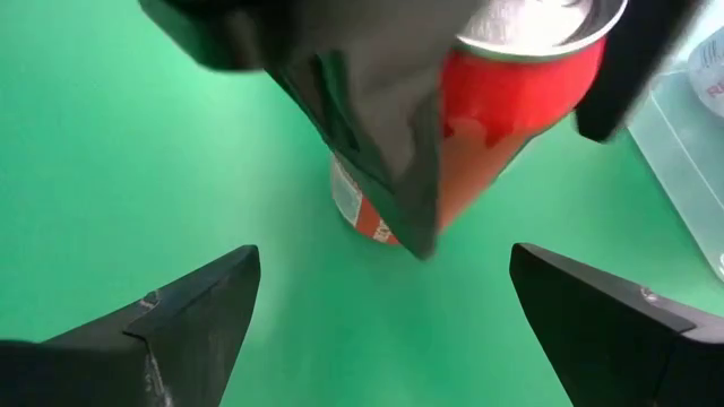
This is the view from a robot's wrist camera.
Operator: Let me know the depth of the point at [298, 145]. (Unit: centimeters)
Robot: 18.7 cm.
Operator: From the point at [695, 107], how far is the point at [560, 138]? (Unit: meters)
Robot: 0.093 m.
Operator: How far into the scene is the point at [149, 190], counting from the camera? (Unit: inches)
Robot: 6.8 in.
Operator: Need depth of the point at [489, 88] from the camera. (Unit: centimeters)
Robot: 6.7 cm.
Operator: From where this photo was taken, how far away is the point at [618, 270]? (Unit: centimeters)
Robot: 17.7 cm.
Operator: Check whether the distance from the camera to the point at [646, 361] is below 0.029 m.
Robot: No.
